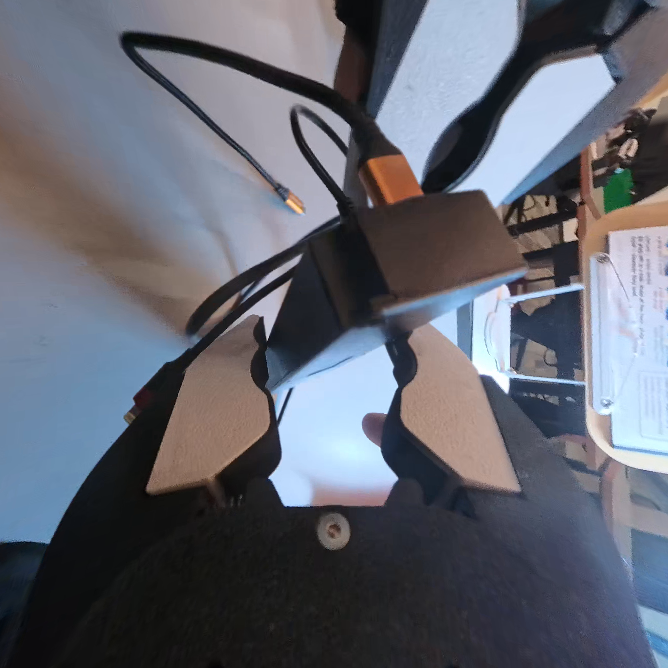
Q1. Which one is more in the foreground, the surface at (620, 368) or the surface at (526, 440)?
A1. the surface at (526, 440)

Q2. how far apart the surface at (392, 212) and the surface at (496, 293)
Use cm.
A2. 57.5 centimeters

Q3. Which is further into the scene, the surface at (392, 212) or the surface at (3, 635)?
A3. the surface at (3, 635)

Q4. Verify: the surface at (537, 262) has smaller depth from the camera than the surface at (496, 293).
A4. no

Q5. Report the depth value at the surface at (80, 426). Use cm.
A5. 15.7 centimeters

